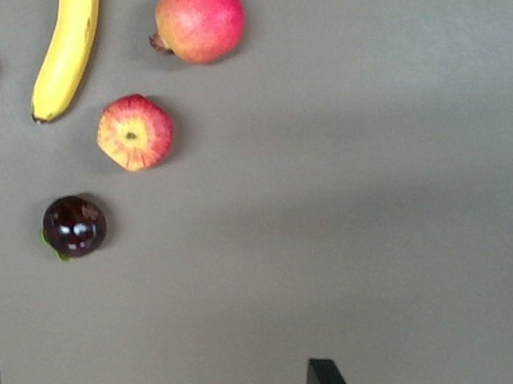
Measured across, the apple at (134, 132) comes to 6.6 cm.
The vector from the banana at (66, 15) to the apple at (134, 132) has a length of 12.4 cm.
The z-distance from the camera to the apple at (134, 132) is 45.7 cm.
